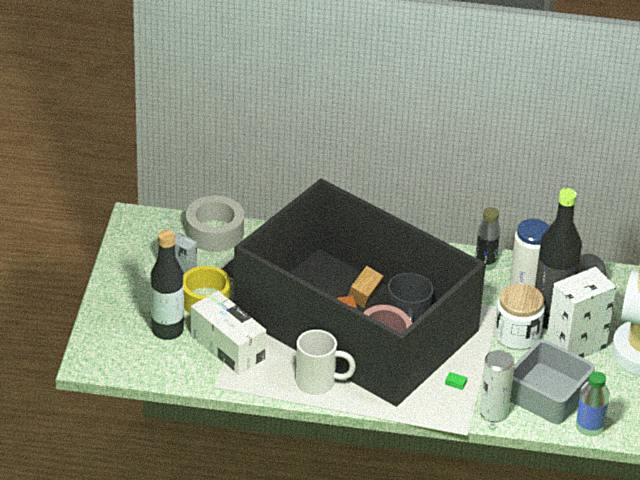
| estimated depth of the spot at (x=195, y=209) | 4.39 m |
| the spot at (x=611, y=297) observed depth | 4.12 m |
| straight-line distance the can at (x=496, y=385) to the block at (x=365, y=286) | 0.38 m |
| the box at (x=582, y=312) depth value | 4.09 m |
